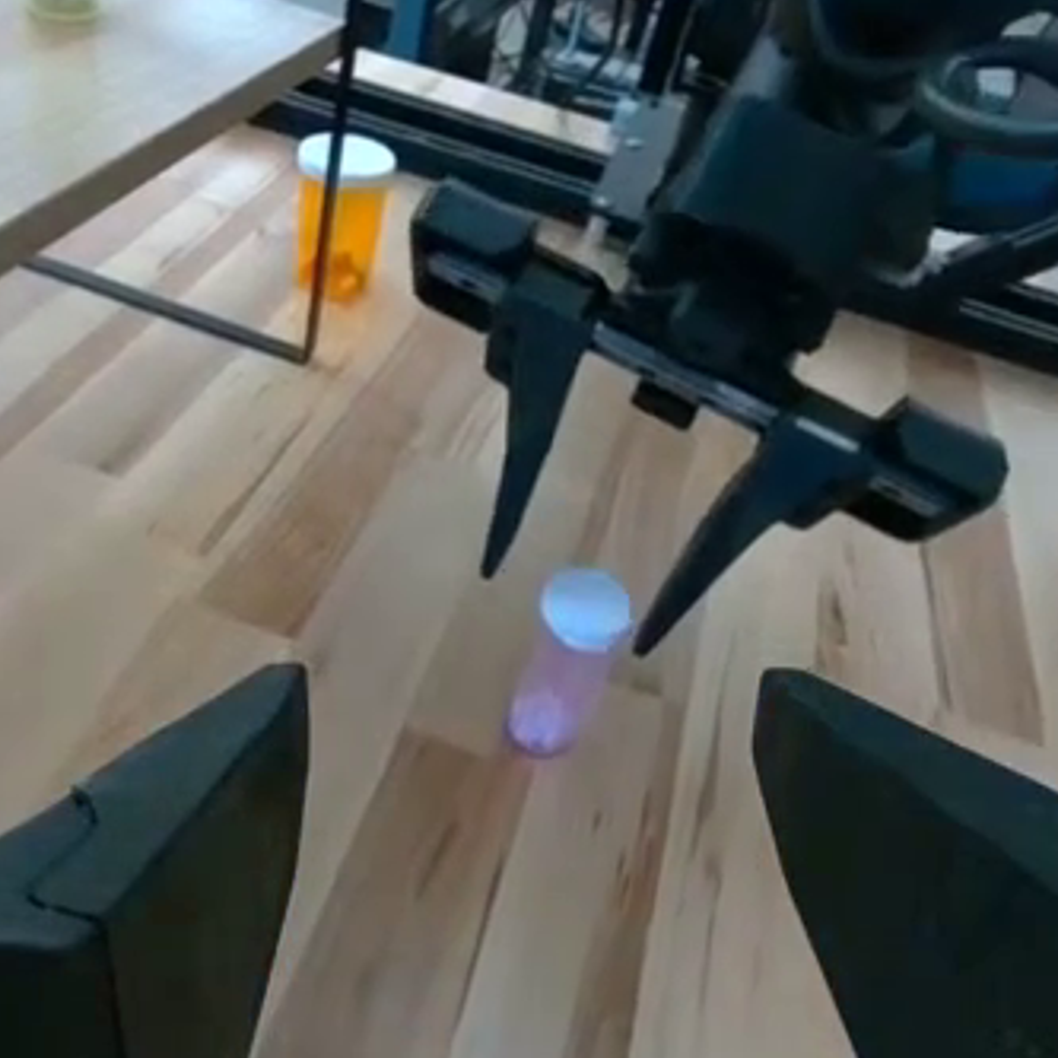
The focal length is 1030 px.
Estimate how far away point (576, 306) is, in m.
0.29
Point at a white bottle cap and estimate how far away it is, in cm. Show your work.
Location: (589, 614)
Opposite edges: (541, 610), (630, 610)
Apparent size = 630 − 541 = 89 px
Real size ≈ 2.6 cm
Depth = focal length × real size / apparent size = 1030 × 2.6 / 89 = 30.1 cm
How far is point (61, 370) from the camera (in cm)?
42.2
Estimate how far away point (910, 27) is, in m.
0.24
